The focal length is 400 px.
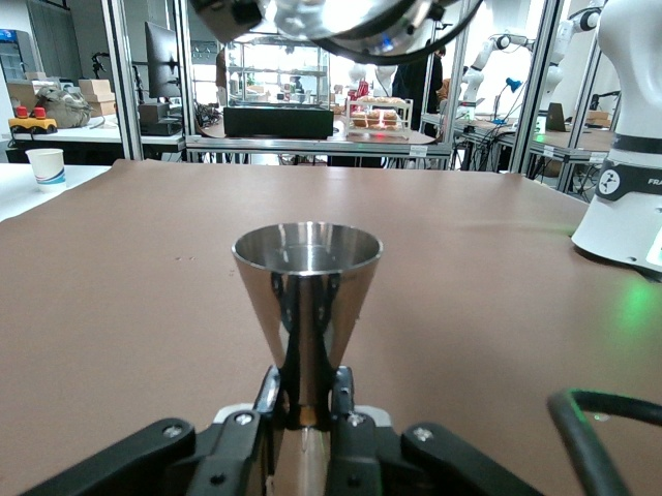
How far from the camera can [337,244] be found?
14.4 centimetres

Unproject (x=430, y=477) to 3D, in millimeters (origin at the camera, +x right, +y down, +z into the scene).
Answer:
(25, 58, 102)

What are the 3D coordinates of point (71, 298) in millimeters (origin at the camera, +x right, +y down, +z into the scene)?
(-296, 52, 449)

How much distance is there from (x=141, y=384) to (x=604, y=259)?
2.183 feet

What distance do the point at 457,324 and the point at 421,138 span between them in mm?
1733

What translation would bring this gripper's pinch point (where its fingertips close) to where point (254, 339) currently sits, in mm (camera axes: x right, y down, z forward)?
(-67, 23, 230)

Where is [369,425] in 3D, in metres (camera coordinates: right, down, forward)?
(0.010, 0.051, 0.117)

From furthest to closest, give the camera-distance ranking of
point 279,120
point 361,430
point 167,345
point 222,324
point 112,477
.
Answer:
1. point 279,120
2. point 222,324
3. point 167,345
4. point 361,430
5. point 112,477

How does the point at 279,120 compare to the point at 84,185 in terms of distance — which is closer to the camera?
the point at 84,185

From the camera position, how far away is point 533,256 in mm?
628

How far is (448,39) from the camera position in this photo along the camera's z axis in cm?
32.5

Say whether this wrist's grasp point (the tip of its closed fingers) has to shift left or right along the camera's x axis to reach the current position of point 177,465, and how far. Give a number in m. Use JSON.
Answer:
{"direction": "left", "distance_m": 0.031}

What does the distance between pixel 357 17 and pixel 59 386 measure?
1.176 ft

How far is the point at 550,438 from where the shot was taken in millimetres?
296

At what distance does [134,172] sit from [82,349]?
31.34 inches

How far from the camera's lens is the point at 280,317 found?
0.115 m

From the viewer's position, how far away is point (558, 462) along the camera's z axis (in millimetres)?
277

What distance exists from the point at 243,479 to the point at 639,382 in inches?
16.07

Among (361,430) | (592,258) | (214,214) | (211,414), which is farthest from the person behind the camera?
(214,214)

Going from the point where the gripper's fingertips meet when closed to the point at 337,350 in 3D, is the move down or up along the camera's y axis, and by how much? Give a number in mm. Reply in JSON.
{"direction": "up", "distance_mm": 31}

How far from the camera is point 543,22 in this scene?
109.4 cm

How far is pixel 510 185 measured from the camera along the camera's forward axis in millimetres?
1091

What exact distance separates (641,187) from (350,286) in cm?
63.2

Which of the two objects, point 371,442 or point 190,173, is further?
point 190,173

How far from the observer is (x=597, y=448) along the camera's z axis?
27.3 centimetres

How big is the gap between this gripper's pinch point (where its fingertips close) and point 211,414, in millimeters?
173

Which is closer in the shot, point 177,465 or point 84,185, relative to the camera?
point 177,465
